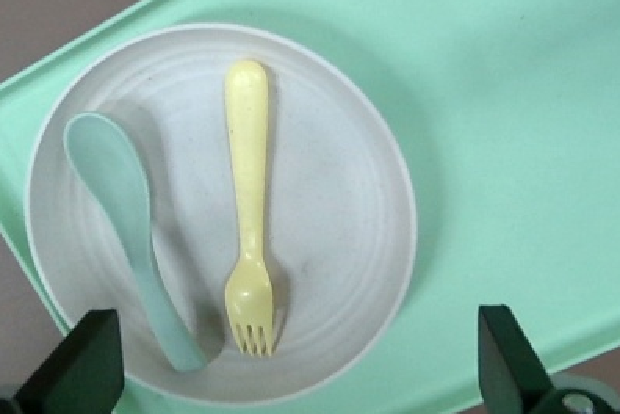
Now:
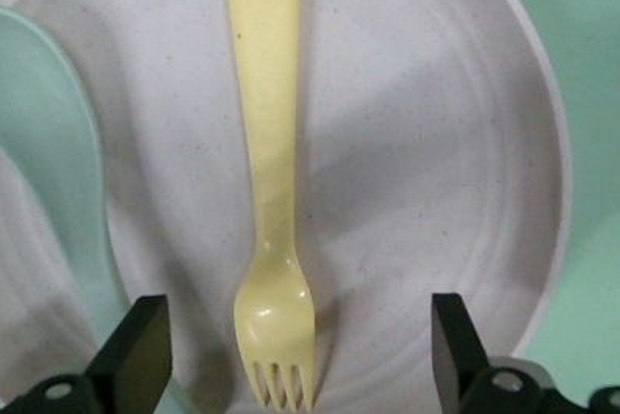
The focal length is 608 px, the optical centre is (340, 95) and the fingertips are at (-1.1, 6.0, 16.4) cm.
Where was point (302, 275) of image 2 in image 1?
[266, 273]
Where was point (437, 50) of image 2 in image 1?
[349, 143]
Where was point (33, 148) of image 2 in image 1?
[109, 191]
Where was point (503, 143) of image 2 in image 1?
[387, 198]
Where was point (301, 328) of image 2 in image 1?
[265, 305]
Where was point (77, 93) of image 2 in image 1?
[135, 159]
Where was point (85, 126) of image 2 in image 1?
[140, 179]
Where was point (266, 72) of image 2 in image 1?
[247, 153]
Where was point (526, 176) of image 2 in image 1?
[398, 219]
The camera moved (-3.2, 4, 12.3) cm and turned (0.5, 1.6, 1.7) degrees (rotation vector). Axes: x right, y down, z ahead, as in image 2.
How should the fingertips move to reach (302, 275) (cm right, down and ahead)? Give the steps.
In image 1: (266, 273)
Lens distortion: small
Without the rotation = (266, 273) rotated by (-0.5, -1.6, -1.7) degrees = (254, 282)
Parallax in x = 254 - 302 = -48 px
Pixels from centre = 254 - 340 = -86 px
Depth = (focal length * move right - pixels from centre * move ahead) / parallax = (608 * (-3.2) - (-86) * 12.3) / (-48) = (-1945.6 - (-1057.8)) / (-48) = -887.8 / (-48) = 18.5 cm
Right of the camera = (x - centre x) * depth / focal length = (302 - 340) * 18.5 / 608 = -1.2 cm
Down from the camera = (y - centre y) * depth / focal length = (275 - 95) * 18.5 / 608 = 5.5 cm
Offset = (right, down, depth) - fingertips = (-1.2, 5.5, 18.5) - (-1.1, 6.0, 16.4) = (-0.1, -0.5, 2.1) cm
If I closed now, would that point be between the fingertips? no
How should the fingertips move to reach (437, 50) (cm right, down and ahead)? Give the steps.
In image 1: (349, 143)
Lens distortion: small
Without the rotation = (349, 143) rotated by (-0.5, -1.6, -1.7) degrees = (334, 148)
Parallax in x = 334 - 437 = -103 px
Pixels from centre = 334 - 340 = -6 px
Depth = (focal length * move right - pixels from centre * move ahead) / parallax = (608 * (-3.2) - (-6) * 12.3) / (-103) = (-1945.6 - (-73.8)) / (-103) = -1871.8 / (-103) = 18.2 cm
Right of the camera = (x - centre x) * depth / focal length = (437 - 340) * 18.2 / 608 = 2.9 cm
Down from the camera = (y - centre y) * depth / focal length = (50 - 95) * 18.2 / 608 = -1.3 cm
Offset = (right, down, depth) - fingertips = (2.9, -1.3, 18.2) - (-1.1, 6.0, 16.4) = (4.0, -7.3, 1.8) cm
If I closed now, would that point be between the fingertips? no
